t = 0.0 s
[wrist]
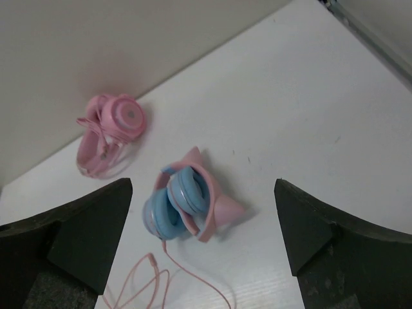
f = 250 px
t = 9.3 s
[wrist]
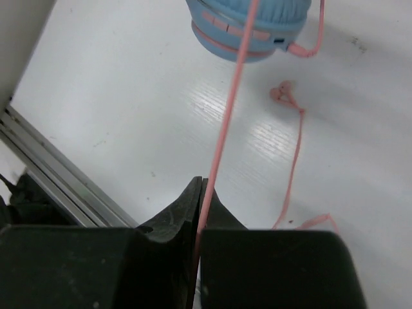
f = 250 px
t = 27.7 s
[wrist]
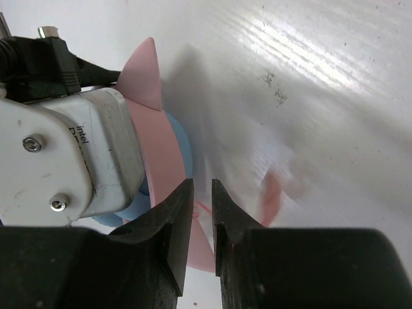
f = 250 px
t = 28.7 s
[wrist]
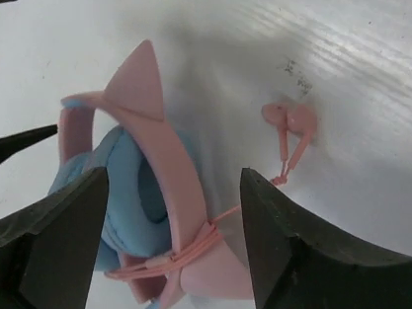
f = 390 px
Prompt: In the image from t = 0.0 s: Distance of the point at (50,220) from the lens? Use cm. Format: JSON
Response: {"result_cm": 8.4}

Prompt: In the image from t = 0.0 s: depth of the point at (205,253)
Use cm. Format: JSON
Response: {"result_cm": 42.2}

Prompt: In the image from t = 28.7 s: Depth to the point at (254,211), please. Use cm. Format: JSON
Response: {"result_cm": 12.1}

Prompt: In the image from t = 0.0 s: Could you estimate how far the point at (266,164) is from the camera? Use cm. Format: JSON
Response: {"result_cm": 43.8}

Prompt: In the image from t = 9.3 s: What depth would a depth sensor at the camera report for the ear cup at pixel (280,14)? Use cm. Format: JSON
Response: {"result_cm": 15.3}

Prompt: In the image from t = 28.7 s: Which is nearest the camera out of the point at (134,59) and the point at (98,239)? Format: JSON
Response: {"result": "point at (98,239)"}

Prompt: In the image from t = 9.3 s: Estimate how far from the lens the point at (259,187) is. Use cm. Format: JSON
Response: {"result_cm": 34.6}

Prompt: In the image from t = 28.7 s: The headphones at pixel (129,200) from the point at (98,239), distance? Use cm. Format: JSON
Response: {"result_cm": 9.5}

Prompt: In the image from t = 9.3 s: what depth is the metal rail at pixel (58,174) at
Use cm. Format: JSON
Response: {"result_cm": 49.5}

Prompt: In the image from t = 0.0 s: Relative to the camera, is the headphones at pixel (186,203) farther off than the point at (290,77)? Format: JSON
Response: {"result": false}

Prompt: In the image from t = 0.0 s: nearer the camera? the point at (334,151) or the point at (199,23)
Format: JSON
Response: {"result": "point at (334,151)"}

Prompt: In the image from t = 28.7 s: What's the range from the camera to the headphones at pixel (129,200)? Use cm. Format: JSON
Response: {"result_cm": 23.0}

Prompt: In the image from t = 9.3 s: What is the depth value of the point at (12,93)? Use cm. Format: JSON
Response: {"result_cm": 57.2}

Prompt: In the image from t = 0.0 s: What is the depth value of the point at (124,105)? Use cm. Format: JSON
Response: {"result_cm": 57.9}

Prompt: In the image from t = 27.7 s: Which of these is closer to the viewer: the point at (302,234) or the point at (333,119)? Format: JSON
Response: {"result": "point at (302,234)"}

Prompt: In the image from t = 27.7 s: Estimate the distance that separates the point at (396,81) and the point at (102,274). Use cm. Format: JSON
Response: {"result_cm": 15.8}

